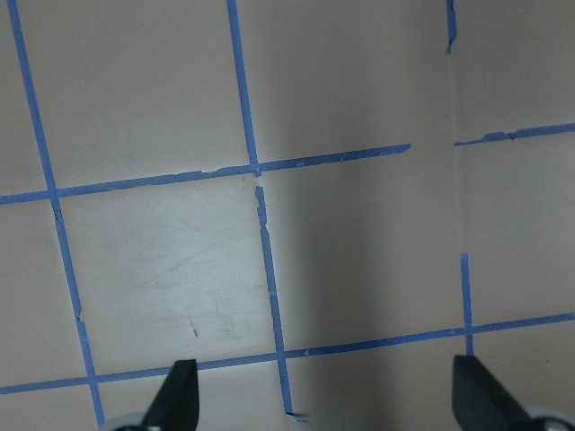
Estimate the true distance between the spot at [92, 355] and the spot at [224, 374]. ~6.6 in
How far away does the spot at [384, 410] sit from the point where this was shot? 21.6 in.
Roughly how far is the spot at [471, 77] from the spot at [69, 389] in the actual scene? That's roughly 24.7 in.
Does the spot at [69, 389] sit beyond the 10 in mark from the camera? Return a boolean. True
